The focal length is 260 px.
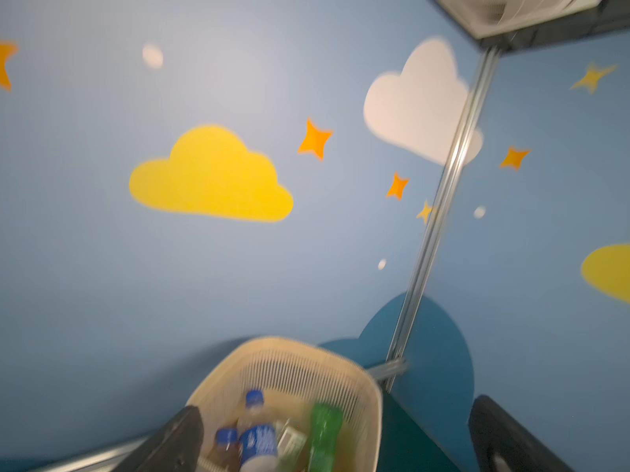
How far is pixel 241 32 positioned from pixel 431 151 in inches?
18.63

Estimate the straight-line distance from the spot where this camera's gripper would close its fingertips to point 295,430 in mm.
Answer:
458

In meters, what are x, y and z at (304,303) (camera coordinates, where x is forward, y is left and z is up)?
(0.595, 0.021, -0.145)

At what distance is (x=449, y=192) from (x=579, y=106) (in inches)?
11.16

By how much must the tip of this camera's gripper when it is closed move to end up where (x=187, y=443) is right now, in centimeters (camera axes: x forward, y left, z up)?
(-1.0, 4.5, -0.2)

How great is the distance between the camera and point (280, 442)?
0.41 meters

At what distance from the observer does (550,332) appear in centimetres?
51.0

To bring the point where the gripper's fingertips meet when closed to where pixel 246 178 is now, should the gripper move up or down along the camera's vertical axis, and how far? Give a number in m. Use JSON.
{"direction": "up", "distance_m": 0.143}

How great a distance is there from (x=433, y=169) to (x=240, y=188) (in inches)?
19.38

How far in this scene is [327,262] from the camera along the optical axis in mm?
592

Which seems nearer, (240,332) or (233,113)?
(233,113)

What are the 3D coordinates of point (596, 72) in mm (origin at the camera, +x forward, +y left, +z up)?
(487, -533, 288)

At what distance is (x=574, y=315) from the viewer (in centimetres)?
48.1

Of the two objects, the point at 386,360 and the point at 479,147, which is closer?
the point at 479,147

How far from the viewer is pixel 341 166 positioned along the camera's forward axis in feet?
1.76

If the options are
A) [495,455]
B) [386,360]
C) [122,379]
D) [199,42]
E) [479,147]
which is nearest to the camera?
[495,455]

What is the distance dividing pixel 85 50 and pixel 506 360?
34.46 inches

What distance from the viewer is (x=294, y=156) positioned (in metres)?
0.48

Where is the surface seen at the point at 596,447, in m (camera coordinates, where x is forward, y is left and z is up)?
(0.440, -0.537, -0.374)

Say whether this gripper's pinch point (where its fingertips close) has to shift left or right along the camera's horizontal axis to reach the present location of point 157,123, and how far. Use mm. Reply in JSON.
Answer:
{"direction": "left", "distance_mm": 209}

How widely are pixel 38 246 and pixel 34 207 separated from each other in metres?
0.05

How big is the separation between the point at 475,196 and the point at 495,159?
8.9 centimetres

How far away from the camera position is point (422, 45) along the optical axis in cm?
54.5

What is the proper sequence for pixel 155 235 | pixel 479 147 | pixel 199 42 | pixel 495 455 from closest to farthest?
pixel 495 455 < pixel 199 42 < pixel 155 235 < pixel 479 147

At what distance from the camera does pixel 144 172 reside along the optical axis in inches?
14.96

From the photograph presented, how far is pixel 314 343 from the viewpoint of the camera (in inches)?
25.59

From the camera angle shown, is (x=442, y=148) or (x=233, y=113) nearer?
(x=233, y=113)
